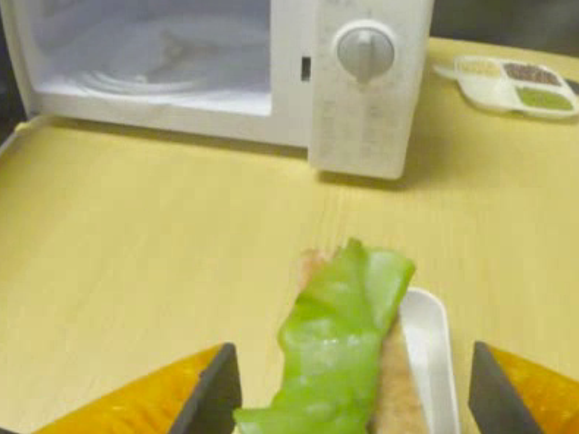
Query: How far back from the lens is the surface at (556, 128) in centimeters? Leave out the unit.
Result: 49.1
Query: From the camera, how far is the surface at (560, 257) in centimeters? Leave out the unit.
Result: 34.2
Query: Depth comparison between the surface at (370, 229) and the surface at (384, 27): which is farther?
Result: surface at (370, 229)
